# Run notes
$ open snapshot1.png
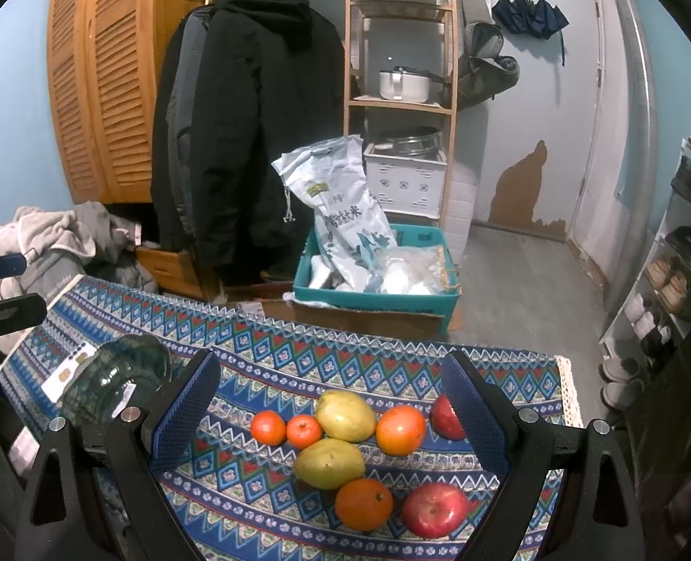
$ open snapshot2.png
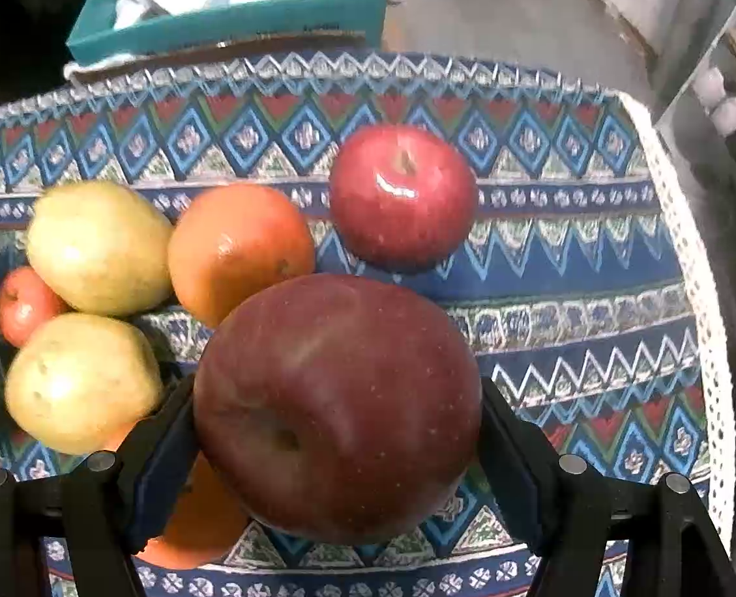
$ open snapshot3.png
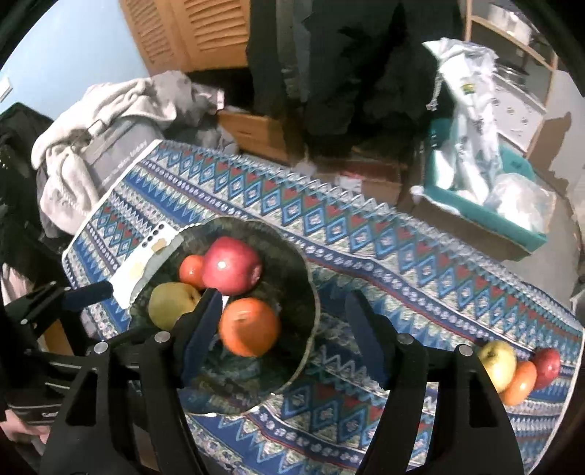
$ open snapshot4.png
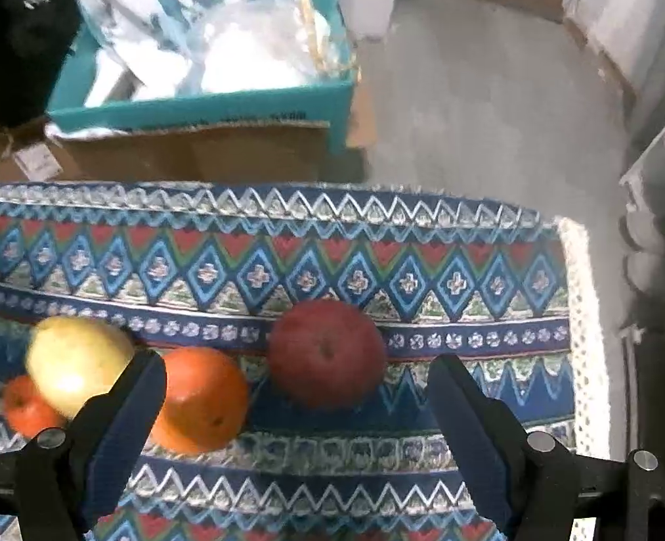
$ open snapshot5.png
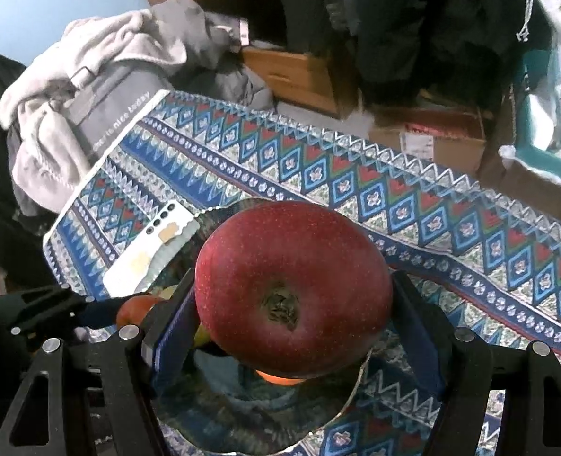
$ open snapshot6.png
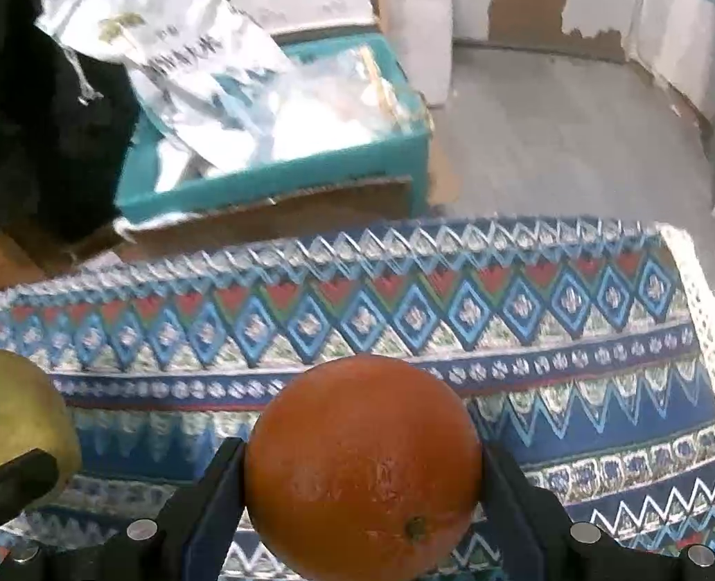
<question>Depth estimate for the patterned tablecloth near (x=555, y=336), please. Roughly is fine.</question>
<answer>Approximately 10 inches.</answer>
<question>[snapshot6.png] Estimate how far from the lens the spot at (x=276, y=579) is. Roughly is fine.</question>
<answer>Around 8 inches.</answer>
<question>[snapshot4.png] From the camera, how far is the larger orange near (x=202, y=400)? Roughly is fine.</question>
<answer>8 inches from the camera.</answer>
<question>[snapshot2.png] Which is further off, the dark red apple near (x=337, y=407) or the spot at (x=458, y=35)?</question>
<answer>That's the spot at (x=458, y=35).</answer>
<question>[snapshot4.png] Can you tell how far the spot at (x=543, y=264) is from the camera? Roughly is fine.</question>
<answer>Somewhere near 11 inches.</answer>
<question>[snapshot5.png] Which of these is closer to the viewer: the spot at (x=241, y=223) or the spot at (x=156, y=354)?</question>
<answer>the spot at (x=156, y=354)</answer>
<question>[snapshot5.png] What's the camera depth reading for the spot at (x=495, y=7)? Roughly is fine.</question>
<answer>The spot at (x=495, y=7) sits about 10 inches away.</answer>
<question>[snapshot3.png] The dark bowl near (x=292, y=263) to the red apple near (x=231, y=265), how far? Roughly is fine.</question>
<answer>Around 3 inches, point to point.</answer>
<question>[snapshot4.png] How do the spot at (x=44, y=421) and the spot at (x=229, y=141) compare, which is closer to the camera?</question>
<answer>The spot at (x=44, y=421), it seems.</answer>
